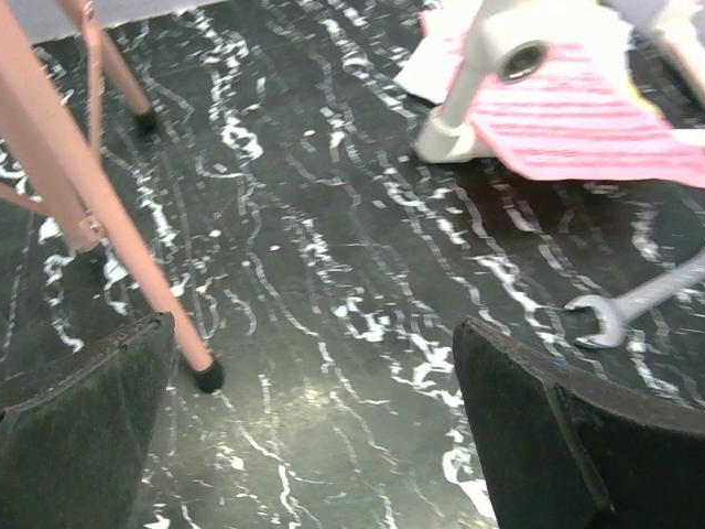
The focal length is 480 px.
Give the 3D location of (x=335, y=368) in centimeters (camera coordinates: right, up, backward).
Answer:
(-1.3, -7.6, -34.7)

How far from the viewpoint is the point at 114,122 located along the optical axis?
401mm

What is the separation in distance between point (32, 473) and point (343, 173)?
0.38 metres

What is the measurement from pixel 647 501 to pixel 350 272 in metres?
0.33

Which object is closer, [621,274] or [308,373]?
[308,373]

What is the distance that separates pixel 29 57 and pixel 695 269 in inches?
20.79

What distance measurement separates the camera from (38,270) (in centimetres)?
33.1

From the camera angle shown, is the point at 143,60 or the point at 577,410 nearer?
the point at 577,410

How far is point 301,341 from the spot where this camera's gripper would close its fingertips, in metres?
0.21

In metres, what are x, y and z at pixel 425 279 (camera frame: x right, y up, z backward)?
(0.059, -0.012, -0.397)

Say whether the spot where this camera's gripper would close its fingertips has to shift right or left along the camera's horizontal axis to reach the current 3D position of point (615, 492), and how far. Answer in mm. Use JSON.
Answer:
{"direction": "right", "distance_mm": 49}

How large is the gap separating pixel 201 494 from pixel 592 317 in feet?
1.10

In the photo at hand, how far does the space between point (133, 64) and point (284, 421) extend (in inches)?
13.95

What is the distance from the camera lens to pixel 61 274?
33.3 cm

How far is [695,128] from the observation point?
1.835 feet

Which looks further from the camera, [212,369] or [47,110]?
[212,369]

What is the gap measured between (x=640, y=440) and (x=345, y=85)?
0.46 m

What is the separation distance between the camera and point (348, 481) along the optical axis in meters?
0.32

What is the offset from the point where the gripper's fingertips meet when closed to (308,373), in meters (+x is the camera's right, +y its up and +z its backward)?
(-0.019, -0.059, -0.192)

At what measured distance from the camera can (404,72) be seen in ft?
1.64

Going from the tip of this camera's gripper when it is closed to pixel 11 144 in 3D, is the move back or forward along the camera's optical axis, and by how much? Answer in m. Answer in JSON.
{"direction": "forward", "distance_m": 0.084}

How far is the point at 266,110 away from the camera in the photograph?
442 mm

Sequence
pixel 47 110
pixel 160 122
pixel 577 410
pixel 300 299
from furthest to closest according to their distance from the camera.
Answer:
pixel 160 122
pixel 300 299
pixel 47 110
pixel 577 410

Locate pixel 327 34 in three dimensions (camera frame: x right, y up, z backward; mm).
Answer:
(-27, 244, -505)

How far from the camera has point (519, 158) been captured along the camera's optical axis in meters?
0.40

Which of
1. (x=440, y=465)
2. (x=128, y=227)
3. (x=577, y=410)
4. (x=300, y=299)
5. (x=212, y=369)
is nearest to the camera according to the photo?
(x=577, y=410)

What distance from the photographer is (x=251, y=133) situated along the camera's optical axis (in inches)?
16.78
